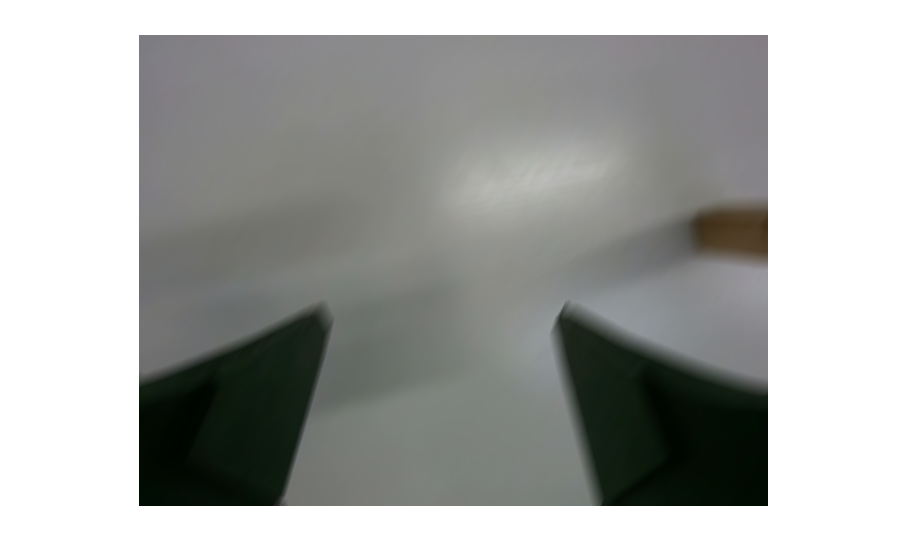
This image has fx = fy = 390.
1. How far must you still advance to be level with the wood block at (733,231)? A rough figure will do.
About 10 centimeters.
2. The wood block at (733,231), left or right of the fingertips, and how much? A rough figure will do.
That's 19 centimeters to the right.
